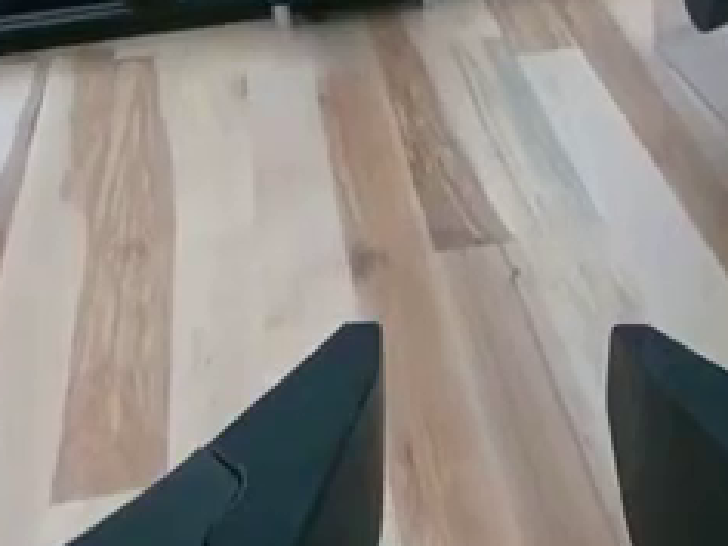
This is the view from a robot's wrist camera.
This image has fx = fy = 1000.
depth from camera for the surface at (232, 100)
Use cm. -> 63.4 centimeters.
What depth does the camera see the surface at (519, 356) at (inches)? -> 17.5 inches.
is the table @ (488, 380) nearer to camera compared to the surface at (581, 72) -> Yep.
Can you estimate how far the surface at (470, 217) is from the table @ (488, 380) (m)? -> 0.114 meters.
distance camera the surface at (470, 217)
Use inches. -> 20.6 inches.
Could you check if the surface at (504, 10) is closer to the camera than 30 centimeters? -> Nope.
